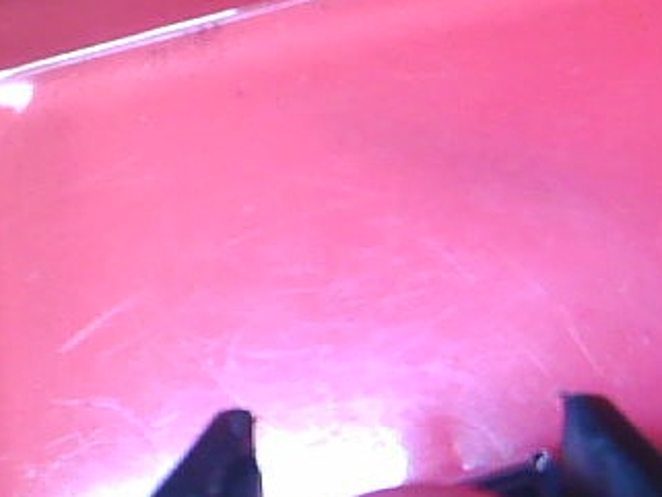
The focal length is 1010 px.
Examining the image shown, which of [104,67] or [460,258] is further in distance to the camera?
[104,67]

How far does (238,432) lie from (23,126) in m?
0.124

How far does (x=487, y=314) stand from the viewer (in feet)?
0.586

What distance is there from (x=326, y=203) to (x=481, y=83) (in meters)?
0.037

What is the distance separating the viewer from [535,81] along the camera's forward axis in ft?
0.610

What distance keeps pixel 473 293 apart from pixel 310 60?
0.186 ft

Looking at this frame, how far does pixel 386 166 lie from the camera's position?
0.190 metres

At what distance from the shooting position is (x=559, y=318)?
0.175 metres

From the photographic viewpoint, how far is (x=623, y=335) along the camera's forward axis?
0.563 ft

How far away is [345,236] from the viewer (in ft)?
0.621

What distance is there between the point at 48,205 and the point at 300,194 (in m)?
0.052

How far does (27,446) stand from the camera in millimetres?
196

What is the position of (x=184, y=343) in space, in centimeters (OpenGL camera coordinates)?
(-2.7, -1.8, -19.3)

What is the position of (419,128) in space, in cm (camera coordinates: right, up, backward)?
(1.7, 2.3, -19.0)

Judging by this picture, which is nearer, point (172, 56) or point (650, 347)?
point (650, 347)

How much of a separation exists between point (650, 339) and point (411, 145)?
2.20 inches

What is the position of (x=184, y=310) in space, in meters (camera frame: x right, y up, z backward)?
(-0.027, -0.012, -0.195)

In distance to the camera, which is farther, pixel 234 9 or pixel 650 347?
pixel 234 9

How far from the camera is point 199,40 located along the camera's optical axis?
20.3cm

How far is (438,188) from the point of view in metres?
0.187
